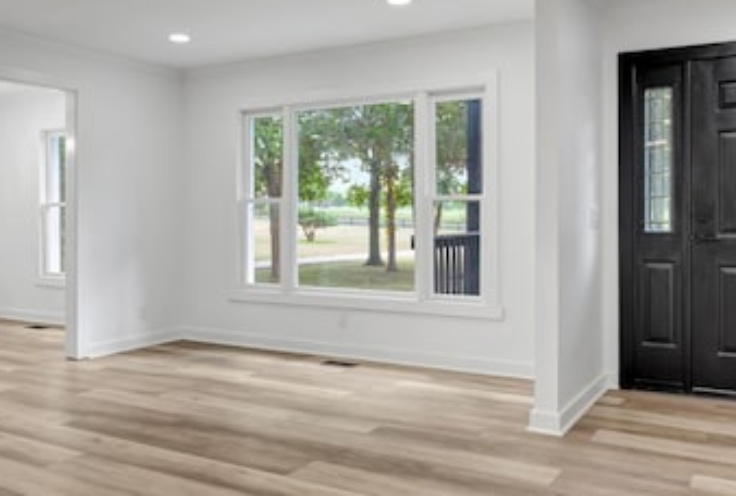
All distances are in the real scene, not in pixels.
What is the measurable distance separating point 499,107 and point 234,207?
2.69m

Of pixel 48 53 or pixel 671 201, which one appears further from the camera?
pixel 48 53

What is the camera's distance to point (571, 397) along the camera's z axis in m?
4.17

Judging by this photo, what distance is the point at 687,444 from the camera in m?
3.69

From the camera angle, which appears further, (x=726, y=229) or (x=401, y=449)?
(x=726, y=229)

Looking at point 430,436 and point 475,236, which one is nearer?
point 430,436

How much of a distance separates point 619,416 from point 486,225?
5.68 ft

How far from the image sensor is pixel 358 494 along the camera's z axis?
3097 mm

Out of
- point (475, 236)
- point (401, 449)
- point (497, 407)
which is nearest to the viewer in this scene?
point (401, 449)

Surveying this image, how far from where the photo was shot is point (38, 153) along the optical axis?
324 inches

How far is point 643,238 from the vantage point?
480 cm

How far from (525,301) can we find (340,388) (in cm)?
144

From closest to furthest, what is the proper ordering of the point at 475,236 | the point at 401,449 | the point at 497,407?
1. the point at 401,449
2. the point at 497,407
3. the point at 475,236

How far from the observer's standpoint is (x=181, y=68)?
6.89 metres

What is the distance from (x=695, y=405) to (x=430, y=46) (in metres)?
3.13

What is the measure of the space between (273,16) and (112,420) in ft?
9.27

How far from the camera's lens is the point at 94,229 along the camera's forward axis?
20.3ft

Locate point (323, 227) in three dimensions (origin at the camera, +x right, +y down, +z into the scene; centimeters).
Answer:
(-38, -19, 638)

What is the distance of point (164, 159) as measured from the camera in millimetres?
6837

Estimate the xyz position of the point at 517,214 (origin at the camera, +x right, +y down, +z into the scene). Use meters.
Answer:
(1.08, -0.25, 5.25)

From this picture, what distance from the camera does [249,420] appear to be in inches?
167

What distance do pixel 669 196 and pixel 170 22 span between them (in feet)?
12.0

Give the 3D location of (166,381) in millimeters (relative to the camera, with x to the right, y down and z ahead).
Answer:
(-1408, 934, 5258)
